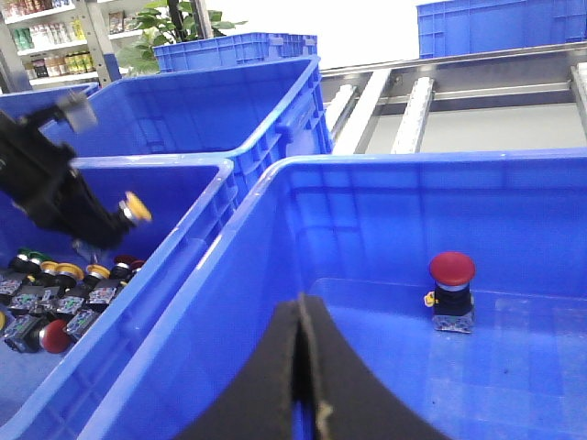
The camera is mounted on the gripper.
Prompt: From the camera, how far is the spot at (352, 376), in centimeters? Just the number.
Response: 7.8

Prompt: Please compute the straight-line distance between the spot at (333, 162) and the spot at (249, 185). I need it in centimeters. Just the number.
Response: 11.9

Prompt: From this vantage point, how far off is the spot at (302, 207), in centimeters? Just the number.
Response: 45.4

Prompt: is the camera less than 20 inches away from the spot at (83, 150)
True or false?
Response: False

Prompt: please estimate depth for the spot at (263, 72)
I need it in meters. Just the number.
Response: 0.724

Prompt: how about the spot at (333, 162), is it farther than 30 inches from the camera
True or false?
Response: False

